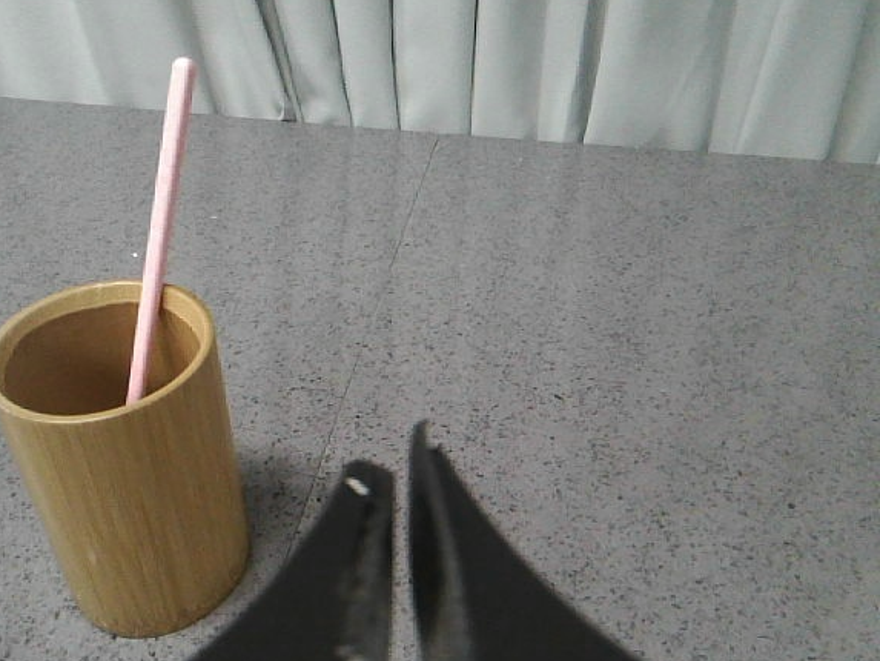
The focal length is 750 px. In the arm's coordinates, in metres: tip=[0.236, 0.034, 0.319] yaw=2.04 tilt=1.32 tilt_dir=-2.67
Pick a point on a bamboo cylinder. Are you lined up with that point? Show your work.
Bamboo cylinder: at (134, 486)
Spot straight below the gripper: (402, 514)
Offset right in the picture ≈ -0.096 m
Offset up in the picture ≈ 0.109 m
Picture right, in the arm's axes = (cos(yaw), sin(yaw)) = (cos(2.04), sin(2.04)) = (-0.452, 0.892)
Picture up, in the arm's axes = (-sin(yaw), cos(yaw)) = (-0.892, -0.452)
Move = offset right · picture right + offset up · picture up = -0.096 · (-0.452, 0.892) + 0.109 · (-0.892, -0.452) = (-0.054, -0.135) m
Goal = tip + move = (0.236, 0.034) + (-0.054, -0.135) = (0.182, -0.101) m
Distance to move = √((-0.054)² + (-0.135)²) = 0.145 m
Lined up (within 0.02 m)? 0.145 ≥ 0.02, so no
